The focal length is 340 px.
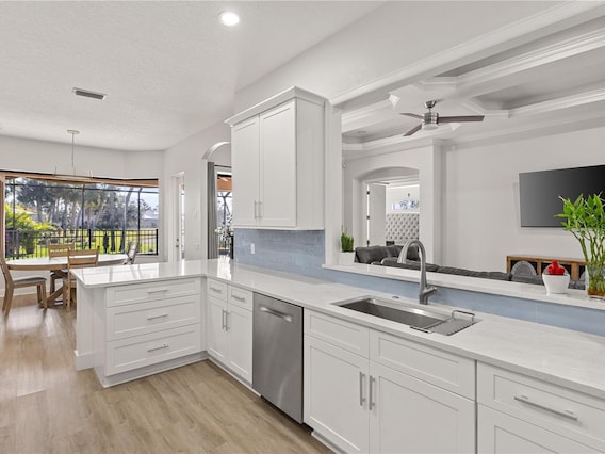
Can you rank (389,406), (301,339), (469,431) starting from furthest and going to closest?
(301,339) > (389,406) > (469,431)

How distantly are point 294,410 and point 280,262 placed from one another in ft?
4.75

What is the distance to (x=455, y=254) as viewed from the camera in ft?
20.1

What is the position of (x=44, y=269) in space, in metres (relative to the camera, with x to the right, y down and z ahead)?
(-3.66, 0.60, 4.82)

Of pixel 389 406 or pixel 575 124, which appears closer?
pixel 389 406

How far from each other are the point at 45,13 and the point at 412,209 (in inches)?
294

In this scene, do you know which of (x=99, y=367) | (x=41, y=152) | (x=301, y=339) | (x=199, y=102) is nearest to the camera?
(x=301, y=339)

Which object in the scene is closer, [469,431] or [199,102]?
[469,431]

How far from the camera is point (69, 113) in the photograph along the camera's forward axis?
4604 millimetres

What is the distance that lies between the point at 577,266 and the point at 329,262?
404 centimetres

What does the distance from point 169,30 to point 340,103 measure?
4.70 feet

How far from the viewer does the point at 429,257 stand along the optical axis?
6.17 metres

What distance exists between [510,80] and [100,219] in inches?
296

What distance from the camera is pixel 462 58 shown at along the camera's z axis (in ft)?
6.40

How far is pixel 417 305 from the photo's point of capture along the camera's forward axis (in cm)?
203

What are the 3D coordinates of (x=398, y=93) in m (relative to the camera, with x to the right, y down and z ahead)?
(1.02, -1.41, 3.64)

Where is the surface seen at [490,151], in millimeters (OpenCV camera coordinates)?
(3098, -1239, 5705)

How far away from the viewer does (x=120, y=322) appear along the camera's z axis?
279 cm

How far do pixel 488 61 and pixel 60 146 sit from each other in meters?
7.17

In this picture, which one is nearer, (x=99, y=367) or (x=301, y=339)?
(x=301, y=339)

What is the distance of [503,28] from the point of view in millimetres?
1765

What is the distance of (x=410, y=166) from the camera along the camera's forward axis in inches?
253

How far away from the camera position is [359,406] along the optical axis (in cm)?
178
